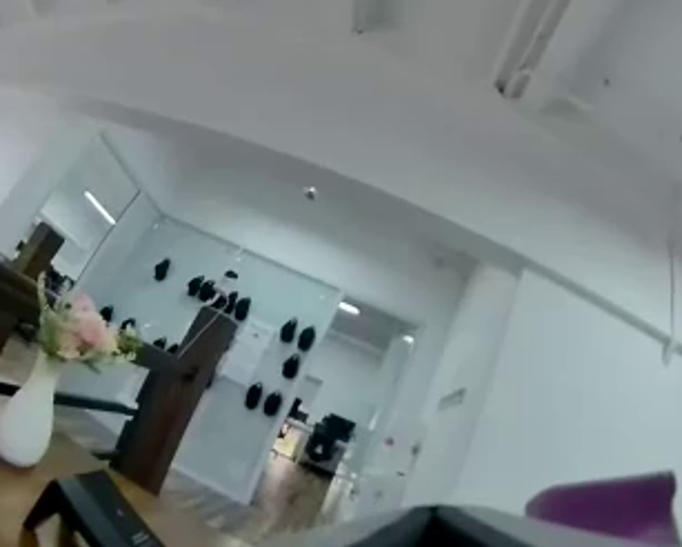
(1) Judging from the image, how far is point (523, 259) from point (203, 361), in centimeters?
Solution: 183.7cm
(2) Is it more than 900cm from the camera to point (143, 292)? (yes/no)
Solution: no
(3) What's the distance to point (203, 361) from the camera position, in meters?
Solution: 1.603m
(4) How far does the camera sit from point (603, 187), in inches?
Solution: 81.4in
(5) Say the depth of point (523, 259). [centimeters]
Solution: 181.2cm
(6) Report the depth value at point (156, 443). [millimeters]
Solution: 1391mm
